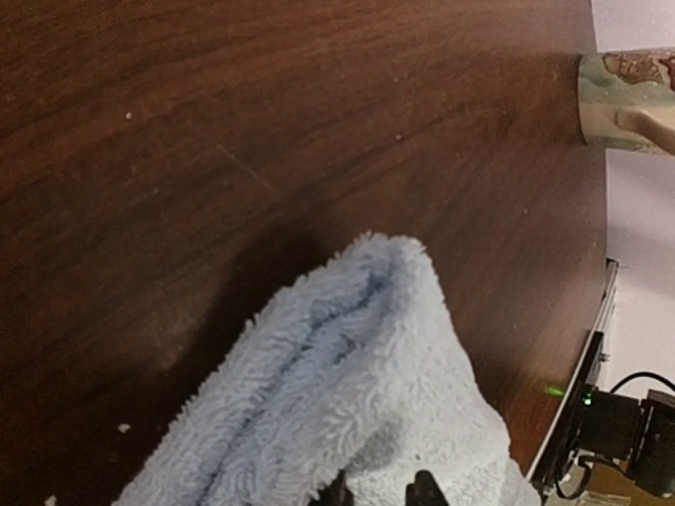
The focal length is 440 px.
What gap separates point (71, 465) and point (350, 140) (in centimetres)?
9.6

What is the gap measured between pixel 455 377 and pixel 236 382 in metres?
0.05

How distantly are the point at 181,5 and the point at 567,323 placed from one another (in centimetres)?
33.2

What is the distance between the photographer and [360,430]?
7.8 centimetres

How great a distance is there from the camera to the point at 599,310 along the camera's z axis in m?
0.43

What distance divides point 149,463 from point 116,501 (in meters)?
0.01

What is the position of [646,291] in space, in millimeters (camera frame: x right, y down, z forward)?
(400, 50, 478)

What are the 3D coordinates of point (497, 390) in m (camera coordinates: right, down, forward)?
(0.081, 0.071, 0.210)

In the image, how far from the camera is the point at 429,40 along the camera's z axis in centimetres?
13.0

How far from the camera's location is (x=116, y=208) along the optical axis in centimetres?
7.0

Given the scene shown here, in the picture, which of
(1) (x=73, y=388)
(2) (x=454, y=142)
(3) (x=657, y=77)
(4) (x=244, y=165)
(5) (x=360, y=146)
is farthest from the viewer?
(3) (x=657, y=77)

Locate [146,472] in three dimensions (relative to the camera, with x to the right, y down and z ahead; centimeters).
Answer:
(-3.7, 4.1, 7.2)

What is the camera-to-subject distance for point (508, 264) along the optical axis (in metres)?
0.20

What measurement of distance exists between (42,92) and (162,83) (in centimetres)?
2.2

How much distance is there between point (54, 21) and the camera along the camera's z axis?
5.6 centimetres

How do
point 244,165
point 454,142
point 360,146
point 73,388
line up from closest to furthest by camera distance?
point 73,388, point 244,165, point 360,146, point 454,142

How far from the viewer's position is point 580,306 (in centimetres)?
34.0

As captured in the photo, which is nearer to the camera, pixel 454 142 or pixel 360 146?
pixel 360 146

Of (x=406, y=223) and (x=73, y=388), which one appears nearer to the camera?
(x=73, y=388)

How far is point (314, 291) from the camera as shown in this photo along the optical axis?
9.5 cm

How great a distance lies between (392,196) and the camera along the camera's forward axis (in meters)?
0.12

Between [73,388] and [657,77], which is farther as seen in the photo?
[657,77]
